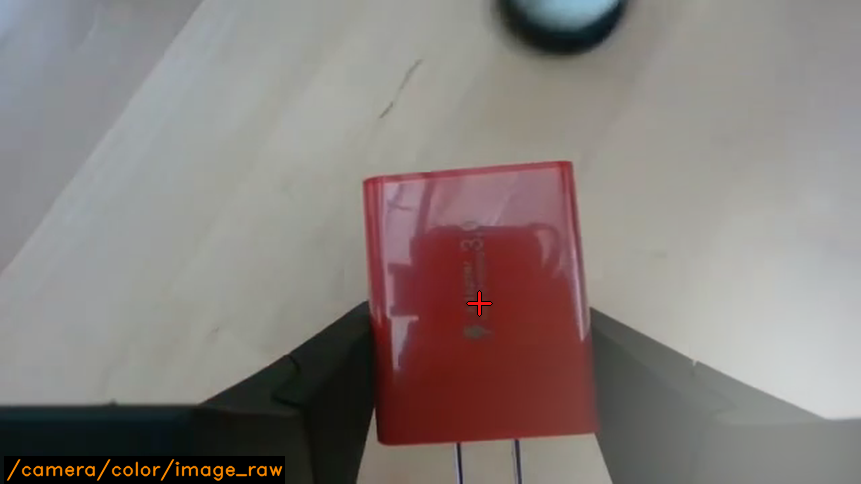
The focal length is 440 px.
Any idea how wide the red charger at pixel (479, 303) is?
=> around 4.4 cm
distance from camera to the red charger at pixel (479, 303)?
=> around 8.8 cm
